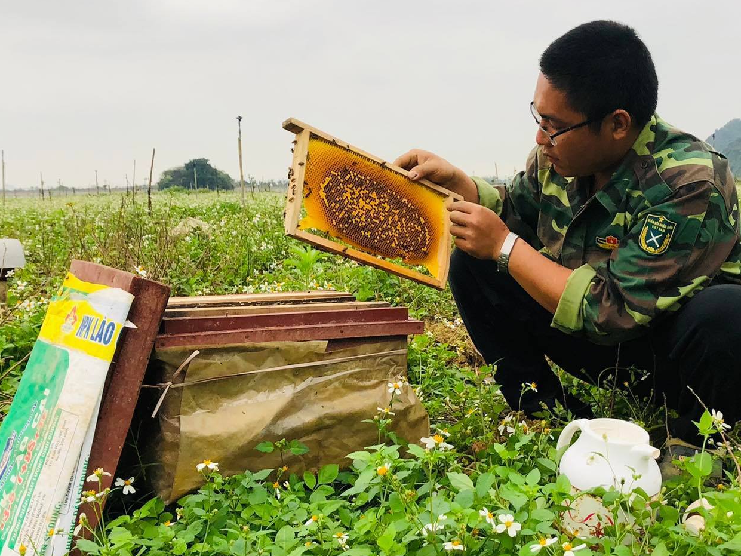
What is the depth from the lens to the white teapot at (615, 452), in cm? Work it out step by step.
Opposite edges: (557, 453), (659, 453)
True size across the view ≈ 32.3 cm
Size in the image = 659 - 557 = 102 px
Focal length ≈ 730 px
Distance from the camera = focal length × true size / size in the image = 730 × 32.3 / 102 = 231.2 cm
